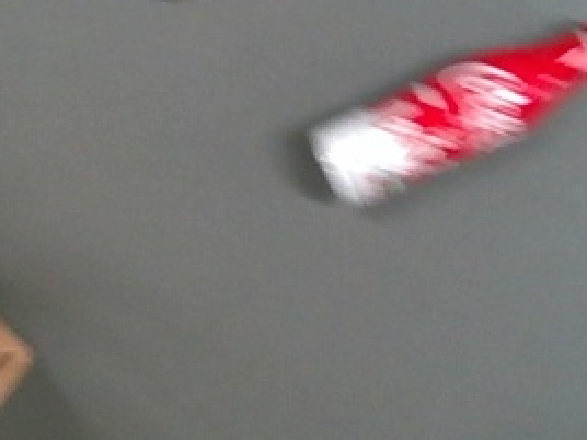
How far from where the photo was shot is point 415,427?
1.937ft

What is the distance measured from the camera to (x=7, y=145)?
0.540 meters

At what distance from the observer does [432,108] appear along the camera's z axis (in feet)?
1.687

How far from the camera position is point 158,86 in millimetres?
535

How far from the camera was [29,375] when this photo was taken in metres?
0.575

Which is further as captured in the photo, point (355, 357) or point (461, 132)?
point (355, 357)

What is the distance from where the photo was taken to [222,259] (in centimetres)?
56.0

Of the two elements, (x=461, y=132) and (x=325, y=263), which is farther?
(x=325, y=263)

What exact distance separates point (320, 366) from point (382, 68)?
0.664 ft

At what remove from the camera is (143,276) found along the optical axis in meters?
0.562

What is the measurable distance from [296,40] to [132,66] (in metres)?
0.105

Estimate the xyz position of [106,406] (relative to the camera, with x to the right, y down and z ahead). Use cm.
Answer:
(-13.2, 13.0, 58.1)

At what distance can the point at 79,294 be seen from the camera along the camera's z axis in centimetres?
56.3

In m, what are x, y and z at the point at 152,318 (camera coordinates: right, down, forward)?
(-0.097, 0.067, 0.569)

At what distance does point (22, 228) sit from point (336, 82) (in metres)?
0.228

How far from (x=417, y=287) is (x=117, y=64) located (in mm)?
244

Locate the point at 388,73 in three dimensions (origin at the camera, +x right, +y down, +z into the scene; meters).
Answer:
(0.058, -0.092, 0.538)

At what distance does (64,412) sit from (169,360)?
86 millimetres

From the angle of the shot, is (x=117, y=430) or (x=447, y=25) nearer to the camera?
(x=447, y=25)

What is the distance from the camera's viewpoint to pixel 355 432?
0.590 metres

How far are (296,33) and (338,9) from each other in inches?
1.16
